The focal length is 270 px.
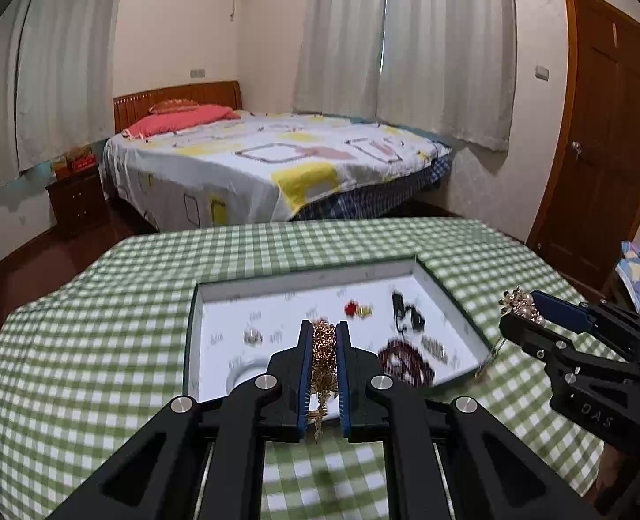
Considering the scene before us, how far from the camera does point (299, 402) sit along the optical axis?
2.71 inches

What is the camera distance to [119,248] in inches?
19.16

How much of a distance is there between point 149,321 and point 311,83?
2.162m

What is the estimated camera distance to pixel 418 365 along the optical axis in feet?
0.902

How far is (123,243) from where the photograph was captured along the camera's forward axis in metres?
0.507

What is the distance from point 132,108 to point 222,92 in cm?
99.6

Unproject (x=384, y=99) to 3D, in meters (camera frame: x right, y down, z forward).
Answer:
(0.444, -1.118, 1.622)

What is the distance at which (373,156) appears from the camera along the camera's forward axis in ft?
3.325

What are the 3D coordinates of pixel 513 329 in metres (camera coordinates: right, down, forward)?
(0.120, 0.043, 0.134)

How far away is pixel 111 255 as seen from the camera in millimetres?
466

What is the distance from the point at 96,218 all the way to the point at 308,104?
190.4 centimetres

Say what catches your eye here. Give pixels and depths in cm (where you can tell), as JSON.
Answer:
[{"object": "dark nightstand", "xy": [75, 198]}, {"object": "gold chain", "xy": [324, 361]}, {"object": "green checked cloth", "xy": [104, 332], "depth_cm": 28.4}, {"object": "bed", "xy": [272, 167], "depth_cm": 66.4}, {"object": "wooden door", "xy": [607, 154]}, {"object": "green jewelry tray", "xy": [190, 332], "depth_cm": 27.3}]

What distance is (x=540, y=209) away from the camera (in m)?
1.304

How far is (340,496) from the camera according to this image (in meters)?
0.164

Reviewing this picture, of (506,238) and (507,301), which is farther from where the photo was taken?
(506,238)

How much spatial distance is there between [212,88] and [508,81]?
8.388ft

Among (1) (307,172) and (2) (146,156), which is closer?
(1) (307,172)

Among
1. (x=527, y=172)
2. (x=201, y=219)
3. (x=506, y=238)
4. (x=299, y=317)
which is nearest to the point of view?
(x=299, y=317)
